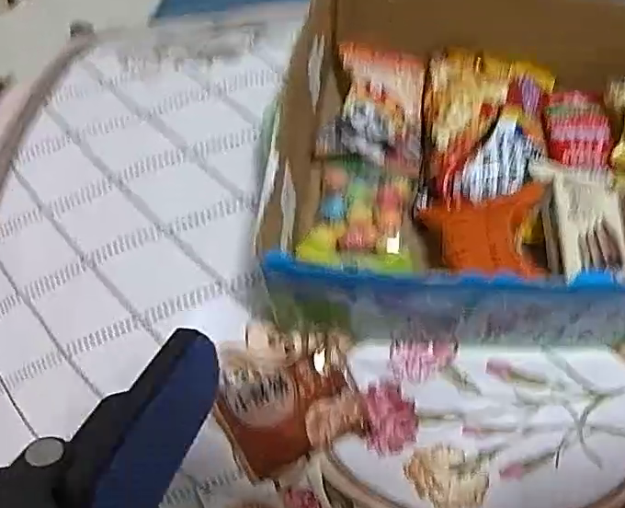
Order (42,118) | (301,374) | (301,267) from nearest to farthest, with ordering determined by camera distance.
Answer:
(301,267) < (301,374) < (42,118)

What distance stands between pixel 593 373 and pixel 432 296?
5.72 inches

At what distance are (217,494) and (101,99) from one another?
12.57 inches

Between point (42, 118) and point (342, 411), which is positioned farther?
point (42, 118)

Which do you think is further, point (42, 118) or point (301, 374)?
point (42, 118)

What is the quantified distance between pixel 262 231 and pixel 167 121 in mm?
193

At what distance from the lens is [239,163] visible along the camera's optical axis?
0.411 meters

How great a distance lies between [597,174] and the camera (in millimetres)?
383

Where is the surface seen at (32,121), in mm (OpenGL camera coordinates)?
(-244, 101, -431)

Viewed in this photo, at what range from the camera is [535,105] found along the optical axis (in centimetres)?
40.4

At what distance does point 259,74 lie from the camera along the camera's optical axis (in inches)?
17.94

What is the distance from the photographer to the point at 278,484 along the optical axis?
1.097ft

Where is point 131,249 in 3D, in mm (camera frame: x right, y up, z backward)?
(-127, 0, -380)

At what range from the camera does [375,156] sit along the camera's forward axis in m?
0.399

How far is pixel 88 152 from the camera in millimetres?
417

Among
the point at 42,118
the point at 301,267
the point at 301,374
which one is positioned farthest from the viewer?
the point at 42,118

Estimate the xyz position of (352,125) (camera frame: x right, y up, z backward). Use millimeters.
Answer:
(28, 93, -402)

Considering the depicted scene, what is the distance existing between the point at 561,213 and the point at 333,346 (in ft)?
0.559

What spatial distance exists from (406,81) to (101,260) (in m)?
0.272

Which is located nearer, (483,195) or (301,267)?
(301,267)

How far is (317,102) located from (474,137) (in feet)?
0.397

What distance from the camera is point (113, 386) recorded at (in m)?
0.343

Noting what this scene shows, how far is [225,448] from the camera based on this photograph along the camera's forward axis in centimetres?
33.9
